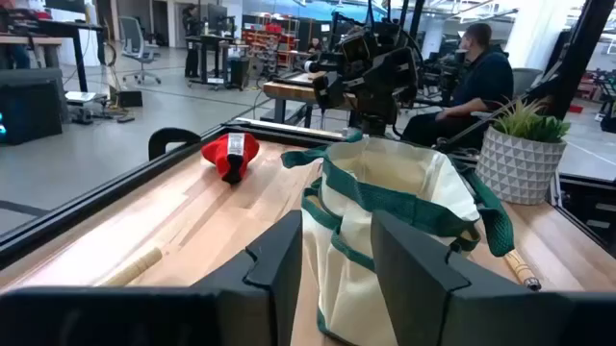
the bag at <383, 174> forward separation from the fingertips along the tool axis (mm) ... 262
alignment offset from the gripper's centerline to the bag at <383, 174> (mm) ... 78 to the right and 73 down
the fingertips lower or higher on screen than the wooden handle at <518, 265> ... higher
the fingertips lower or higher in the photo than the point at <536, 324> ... higher
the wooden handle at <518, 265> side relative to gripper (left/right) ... right
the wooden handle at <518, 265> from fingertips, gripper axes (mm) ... 255 to the right, 187 down and 236 forward
